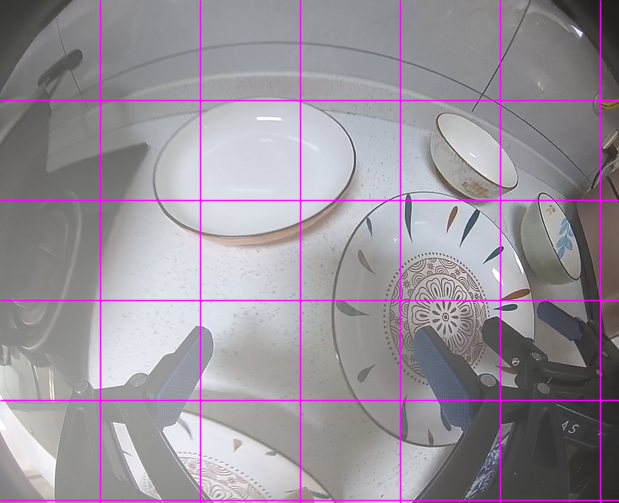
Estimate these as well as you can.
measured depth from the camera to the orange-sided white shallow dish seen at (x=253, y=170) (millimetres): 208
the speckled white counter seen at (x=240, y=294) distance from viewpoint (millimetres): 165
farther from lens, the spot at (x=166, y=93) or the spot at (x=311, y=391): spot at (x=166, y=93)
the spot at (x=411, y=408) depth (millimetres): 139
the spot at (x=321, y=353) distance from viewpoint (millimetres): 156
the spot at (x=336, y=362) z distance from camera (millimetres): 155
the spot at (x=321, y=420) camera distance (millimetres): 138
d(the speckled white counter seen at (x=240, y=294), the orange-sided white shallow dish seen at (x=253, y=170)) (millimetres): 117
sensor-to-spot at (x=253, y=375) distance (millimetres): 145
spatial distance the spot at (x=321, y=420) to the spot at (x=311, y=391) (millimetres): 24
